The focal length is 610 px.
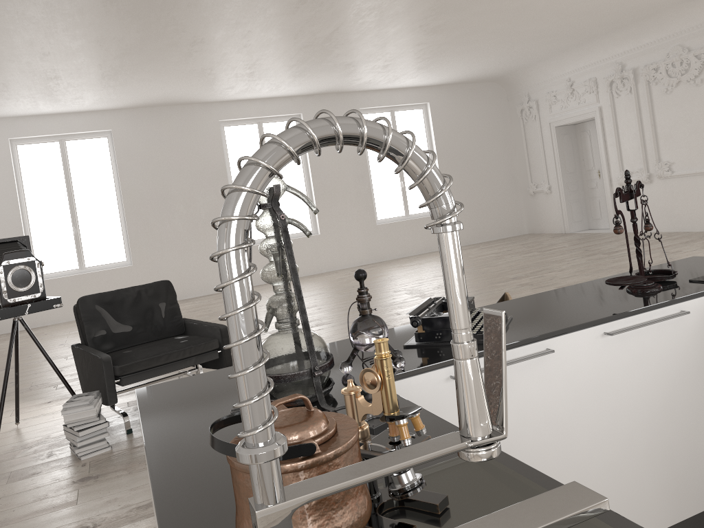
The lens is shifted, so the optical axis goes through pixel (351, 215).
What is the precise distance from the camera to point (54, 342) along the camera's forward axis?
895cm

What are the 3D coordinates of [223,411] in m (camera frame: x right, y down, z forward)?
(-0.35, 0.54, 1.67)

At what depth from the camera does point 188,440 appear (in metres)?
1.48

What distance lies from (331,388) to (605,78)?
12.0 meters

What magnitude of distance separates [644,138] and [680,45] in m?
1.79

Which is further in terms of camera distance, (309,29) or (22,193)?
(22,193)

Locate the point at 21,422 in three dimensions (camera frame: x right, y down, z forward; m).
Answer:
(-2.74, 1.72, 5.03)

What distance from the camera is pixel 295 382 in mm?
1576

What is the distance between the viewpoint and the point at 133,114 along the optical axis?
11.7 metres

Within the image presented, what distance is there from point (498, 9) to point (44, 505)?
312 inches

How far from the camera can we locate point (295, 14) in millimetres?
7567

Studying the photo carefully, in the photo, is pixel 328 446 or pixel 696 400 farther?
pixel 696 400

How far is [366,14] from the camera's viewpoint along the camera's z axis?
800 centimetres

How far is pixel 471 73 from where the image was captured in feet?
43.9

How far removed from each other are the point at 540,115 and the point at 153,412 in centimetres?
1355

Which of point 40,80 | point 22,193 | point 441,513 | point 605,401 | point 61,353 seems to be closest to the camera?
point 441,513

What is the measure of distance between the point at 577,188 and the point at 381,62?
584 centimetres

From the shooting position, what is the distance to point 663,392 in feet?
7.09

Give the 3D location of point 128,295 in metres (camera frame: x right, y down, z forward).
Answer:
(-1.90, 0.69, 5.17)

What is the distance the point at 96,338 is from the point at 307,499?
501 cm

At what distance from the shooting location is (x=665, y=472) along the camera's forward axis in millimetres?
2152

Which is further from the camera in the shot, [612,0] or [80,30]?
[612,0]

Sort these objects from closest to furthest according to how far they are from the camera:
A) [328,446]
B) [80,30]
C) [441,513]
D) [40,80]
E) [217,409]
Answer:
[328,446]
[441,513]
[217,409]
[80,30]
[40,80]
